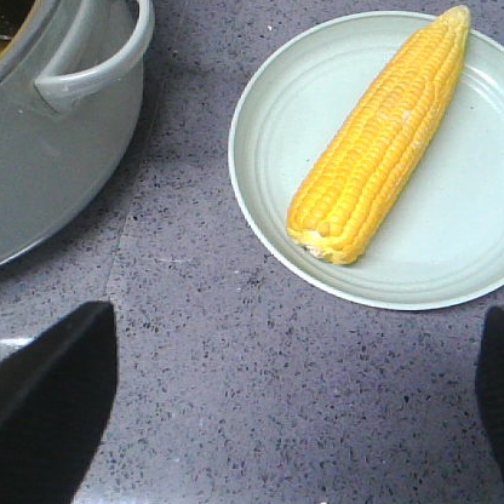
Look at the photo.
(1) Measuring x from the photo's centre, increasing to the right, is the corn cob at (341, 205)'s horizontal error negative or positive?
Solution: positive
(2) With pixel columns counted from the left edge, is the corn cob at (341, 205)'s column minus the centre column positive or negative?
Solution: positive
